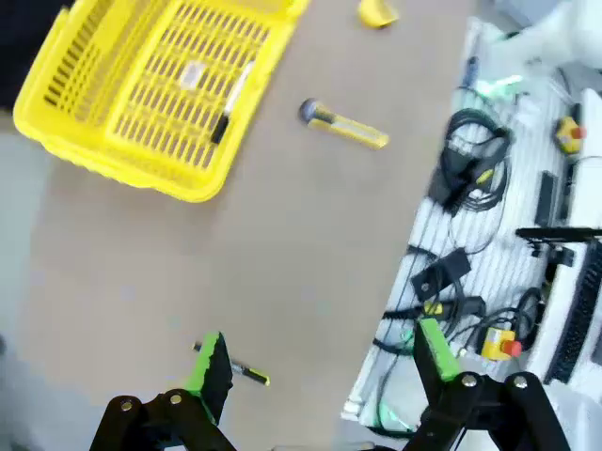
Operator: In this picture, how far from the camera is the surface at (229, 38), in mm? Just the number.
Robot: 468
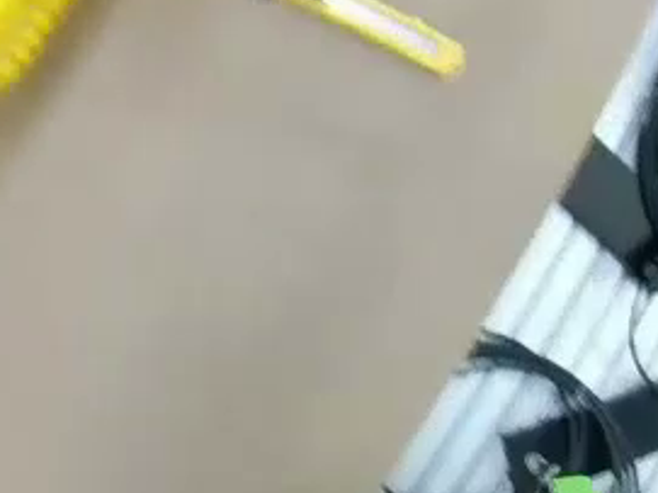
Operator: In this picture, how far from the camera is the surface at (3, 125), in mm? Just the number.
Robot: 504
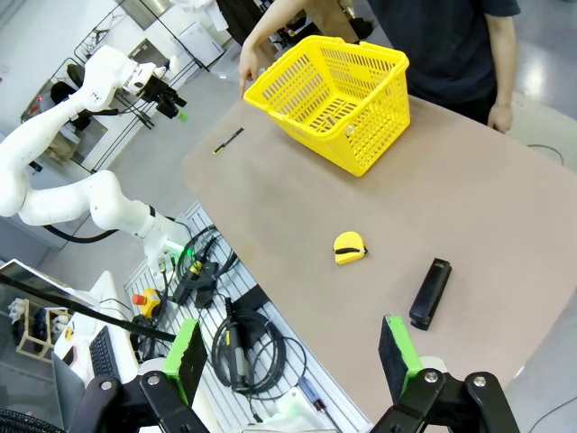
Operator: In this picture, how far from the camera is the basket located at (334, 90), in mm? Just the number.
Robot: 873
